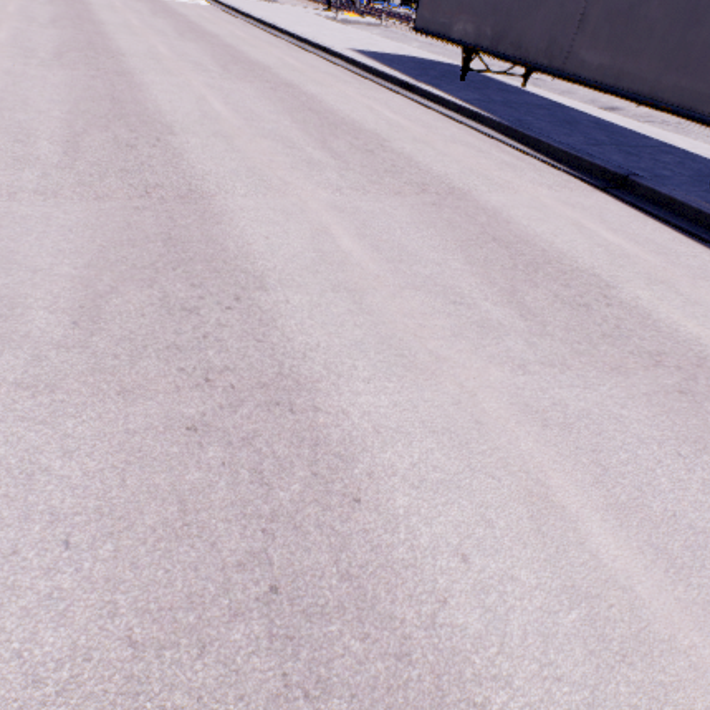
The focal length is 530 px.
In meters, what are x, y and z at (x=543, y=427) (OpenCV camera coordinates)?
(1.27, 0.47, 3.74)

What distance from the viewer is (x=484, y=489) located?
10.5 ft

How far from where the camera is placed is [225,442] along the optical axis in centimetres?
311

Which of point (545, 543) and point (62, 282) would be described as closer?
point (545, 543)

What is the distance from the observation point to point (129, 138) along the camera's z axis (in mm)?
7133

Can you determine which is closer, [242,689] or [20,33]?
[242,689]

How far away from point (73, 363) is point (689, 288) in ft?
20.5

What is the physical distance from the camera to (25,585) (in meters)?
2.29

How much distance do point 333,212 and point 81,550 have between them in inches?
183

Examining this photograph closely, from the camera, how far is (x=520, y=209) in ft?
24.2

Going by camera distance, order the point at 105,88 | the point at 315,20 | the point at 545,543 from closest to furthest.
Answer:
the point at 545,543 < the point at 105,88 < the point at 315,20

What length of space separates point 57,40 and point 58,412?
13560 millimetres

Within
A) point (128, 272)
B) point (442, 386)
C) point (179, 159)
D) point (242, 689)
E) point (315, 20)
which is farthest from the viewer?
point (315, 20)

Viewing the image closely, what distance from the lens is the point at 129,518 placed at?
2.62 m

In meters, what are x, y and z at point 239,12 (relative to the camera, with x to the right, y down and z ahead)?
(-5.68, -16.83, 24.19)

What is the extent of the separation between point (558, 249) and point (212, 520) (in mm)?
5308

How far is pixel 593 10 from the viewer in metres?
10.6

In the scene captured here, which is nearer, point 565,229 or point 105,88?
point 565,229

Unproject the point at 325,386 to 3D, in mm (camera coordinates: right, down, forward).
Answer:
(-212, 200, 3665)

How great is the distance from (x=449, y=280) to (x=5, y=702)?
14.5 feet

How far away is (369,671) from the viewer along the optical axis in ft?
7.58

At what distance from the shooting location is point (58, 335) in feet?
11.7

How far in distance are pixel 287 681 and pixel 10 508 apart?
1.52 meters
